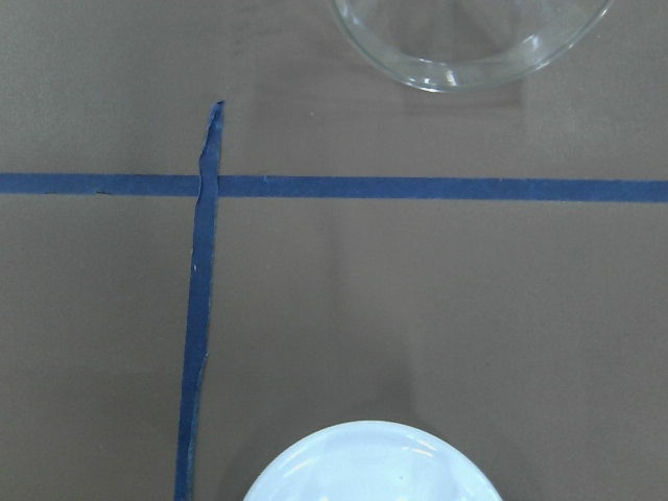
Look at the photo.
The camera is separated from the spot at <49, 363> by 20.4 cm.
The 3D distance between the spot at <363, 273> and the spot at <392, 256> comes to 1.5 cm.
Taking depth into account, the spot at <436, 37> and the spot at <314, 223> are 10.3 cm apart.
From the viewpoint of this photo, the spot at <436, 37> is 22.2 cm away.
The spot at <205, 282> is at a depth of 20.7 cm.
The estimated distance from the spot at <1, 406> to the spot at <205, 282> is 9.9 cm.
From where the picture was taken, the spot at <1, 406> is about 20.1 cm away.
